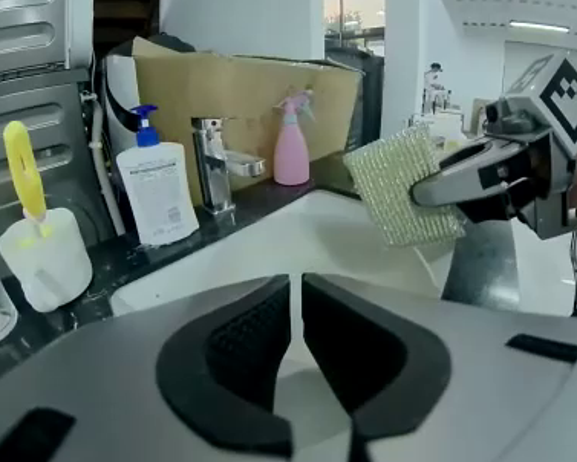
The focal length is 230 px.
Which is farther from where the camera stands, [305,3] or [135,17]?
[135,17]

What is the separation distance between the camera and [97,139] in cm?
44.7

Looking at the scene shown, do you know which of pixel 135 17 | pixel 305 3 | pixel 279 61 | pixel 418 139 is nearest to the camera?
pixel 418 139

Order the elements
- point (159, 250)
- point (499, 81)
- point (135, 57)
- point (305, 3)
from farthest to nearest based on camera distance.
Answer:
point (499, 81) > point (305, 3) > point (135, 57) > point (159, 250)

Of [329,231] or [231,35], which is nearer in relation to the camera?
[329,231]

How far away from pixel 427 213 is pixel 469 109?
655.4 centimetres

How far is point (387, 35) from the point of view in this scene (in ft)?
3.611

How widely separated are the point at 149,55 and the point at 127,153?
56.9 cm

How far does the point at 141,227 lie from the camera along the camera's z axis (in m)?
0.310

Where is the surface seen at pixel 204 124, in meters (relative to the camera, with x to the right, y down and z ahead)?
(-0.133, -0.159, 0.321)

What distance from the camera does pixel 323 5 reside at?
655mm

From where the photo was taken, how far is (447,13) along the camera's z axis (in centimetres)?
267.9

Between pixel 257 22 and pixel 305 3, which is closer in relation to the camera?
pixel 305 3

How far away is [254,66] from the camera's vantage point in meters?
0.362

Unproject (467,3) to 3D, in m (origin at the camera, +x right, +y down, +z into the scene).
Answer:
(3.287, -3.753, 2.149)

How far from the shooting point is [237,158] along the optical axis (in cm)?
33.1

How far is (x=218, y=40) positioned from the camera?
3.389 feet

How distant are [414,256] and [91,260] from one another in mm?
470

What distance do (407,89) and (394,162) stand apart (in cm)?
149.6

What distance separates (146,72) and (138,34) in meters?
1.826

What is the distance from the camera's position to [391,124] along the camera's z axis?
55.98 inches

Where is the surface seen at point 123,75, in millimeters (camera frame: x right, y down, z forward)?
(-836, -707, 823)

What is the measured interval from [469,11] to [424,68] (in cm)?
409.7
